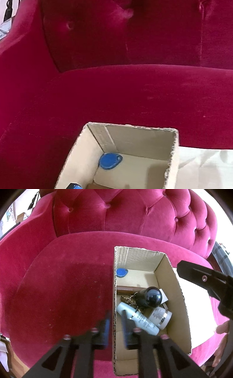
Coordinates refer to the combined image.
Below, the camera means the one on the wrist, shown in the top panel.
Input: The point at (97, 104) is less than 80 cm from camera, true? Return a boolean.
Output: True
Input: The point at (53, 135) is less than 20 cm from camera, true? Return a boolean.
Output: False
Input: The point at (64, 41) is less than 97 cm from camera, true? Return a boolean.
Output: True
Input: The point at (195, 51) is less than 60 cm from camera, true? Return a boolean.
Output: True
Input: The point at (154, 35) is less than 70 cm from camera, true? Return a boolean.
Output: True
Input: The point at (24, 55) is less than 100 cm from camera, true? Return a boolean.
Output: True
